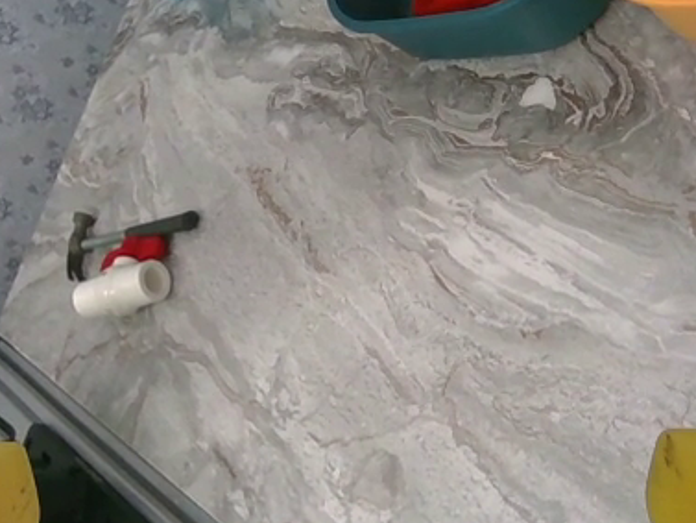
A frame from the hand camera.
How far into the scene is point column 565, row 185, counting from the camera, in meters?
0.357 m
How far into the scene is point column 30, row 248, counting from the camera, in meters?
0.727 m
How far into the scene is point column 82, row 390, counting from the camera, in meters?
0.592 m
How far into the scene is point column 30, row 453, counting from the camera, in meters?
0.596 m
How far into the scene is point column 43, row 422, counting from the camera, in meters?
0.619 m
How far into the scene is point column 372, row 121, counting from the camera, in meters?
0.456 m
